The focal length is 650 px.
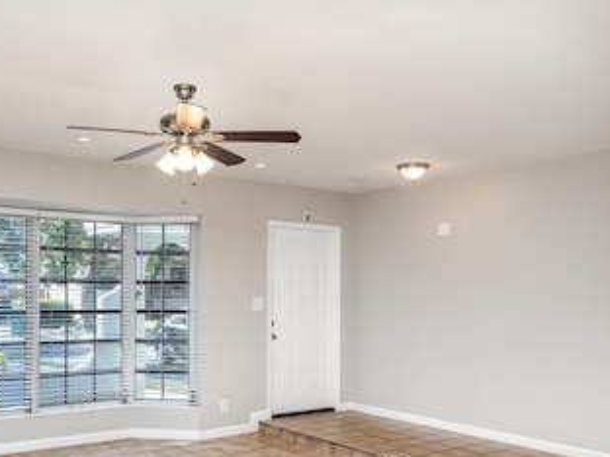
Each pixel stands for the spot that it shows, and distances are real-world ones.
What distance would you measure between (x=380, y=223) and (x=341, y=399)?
6.82ft

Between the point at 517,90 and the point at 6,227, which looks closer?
the point at 517,90

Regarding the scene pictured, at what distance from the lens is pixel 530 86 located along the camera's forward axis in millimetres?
3935

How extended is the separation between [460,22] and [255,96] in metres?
1.38

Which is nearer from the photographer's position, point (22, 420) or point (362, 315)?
point (22, 420)

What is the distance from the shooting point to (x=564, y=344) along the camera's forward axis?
5767mm

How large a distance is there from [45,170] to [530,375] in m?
4.69

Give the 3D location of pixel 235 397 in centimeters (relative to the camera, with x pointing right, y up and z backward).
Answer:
(-72, -174, -648)

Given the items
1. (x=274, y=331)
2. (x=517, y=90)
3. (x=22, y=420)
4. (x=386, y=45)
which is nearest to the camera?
(x=386, y=45)

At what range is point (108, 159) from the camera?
5.73 m

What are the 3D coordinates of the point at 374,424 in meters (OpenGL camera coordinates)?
(0.71, -2.06, -6.69)

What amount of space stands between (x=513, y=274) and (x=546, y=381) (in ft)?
3.33

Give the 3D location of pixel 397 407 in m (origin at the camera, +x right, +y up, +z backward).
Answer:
(1.00, -1.97, -7.05)

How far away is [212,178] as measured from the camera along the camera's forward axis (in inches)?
257

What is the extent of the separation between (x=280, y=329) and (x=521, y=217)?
8.83 ft

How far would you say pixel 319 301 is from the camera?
7508 mm

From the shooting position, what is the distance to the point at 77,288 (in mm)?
6002

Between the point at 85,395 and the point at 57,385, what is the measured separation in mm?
292

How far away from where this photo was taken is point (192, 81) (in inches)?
146

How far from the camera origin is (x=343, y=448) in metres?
5.69

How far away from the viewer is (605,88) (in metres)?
3.99

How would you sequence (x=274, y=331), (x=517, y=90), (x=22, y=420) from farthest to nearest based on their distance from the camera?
1. (x=274, y=331)
2. (x=22, y=420)
3. (x=517, y=90)

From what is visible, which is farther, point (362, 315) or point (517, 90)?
point (362, 315)
